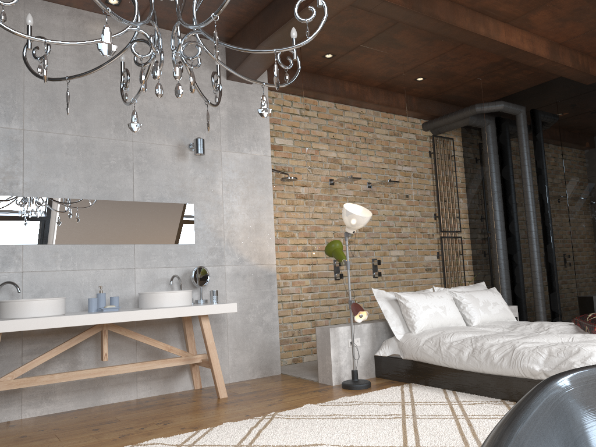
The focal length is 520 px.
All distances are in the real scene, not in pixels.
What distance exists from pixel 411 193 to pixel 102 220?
10.4ft

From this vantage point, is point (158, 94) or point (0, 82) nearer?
point (158, 94)

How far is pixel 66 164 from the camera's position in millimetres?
4267

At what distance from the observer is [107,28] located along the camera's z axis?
1.88 meters

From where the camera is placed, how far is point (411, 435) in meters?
2.97

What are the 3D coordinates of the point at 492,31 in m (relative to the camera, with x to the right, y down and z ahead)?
(1.88, -1.86, 4.99)

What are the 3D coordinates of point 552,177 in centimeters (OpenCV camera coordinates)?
(332, -60, 674)

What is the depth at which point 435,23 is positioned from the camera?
4.61 meters

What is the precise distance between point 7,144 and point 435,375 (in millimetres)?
3867

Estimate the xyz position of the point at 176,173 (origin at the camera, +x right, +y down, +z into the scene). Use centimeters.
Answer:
(-113, -47, 480)

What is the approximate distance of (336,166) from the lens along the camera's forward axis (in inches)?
200

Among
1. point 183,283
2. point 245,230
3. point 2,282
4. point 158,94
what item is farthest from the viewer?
point 245,230

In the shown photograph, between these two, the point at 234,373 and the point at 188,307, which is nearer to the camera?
the point at 188,307

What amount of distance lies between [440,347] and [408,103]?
284 centimetres

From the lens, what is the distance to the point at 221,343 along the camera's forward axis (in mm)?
4855

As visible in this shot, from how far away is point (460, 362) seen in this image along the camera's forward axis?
13.0 ft

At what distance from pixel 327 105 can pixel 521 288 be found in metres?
3.97

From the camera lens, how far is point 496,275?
20.7ft

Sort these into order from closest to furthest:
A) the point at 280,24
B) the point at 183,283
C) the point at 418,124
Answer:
the point at 280,24
the point at 183,283
the point at 418,124

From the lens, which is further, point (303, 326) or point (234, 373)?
point (303, 326)

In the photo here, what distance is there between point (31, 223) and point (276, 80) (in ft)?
9.07

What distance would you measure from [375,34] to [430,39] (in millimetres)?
640

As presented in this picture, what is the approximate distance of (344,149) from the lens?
5.16m
